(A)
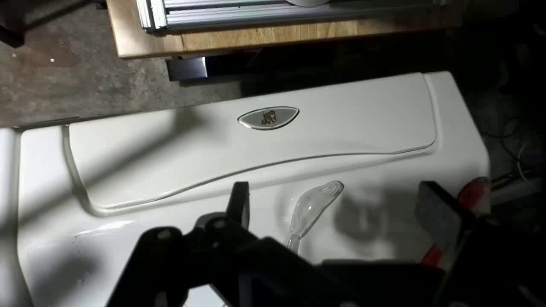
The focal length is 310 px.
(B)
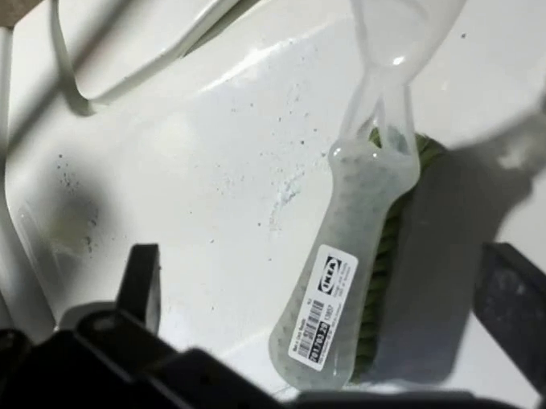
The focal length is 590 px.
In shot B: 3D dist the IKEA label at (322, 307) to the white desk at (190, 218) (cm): 12
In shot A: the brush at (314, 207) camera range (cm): 46
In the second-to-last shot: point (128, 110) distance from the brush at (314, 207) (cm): 106
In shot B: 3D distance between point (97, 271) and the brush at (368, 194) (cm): 22
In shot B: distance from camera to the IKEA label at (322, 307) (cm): 25
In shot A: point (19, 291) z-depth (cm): 39
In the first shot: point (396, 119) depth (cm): 51
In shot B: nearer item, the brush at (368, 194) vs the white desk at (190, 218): brush
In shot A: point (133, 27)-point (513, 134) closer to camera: point (133, 27)
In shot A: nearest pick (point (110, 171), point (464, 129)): point (110, 171)
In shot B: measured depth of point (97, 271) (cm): 39
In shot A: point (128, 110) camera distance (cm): 125
